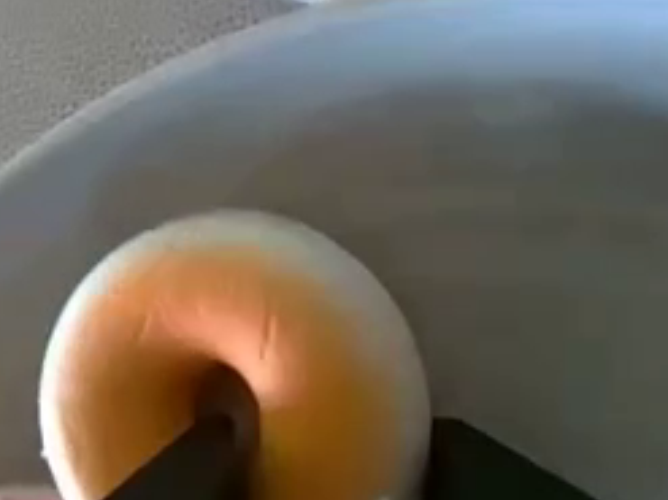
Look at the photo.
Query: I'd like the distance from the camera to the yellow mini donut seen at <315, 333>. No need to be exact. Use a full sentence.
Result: The yellow mini donut seen at <315, 333> lies at roughly 9 centimeters from the camera.
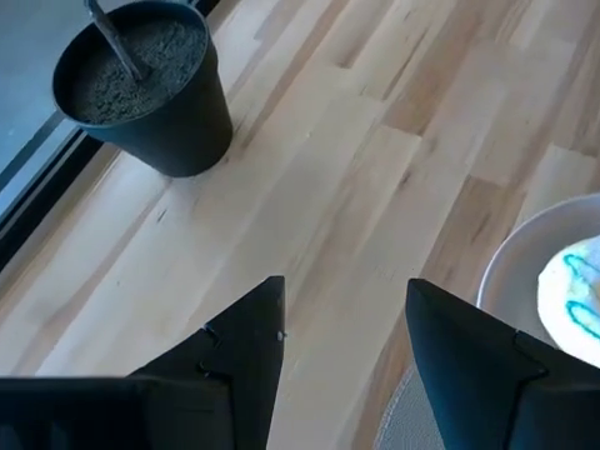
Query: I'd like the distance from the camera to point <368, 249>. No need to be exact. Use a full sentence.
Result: Point <368, 249> lies at roughly 30 centimeters from the camera.
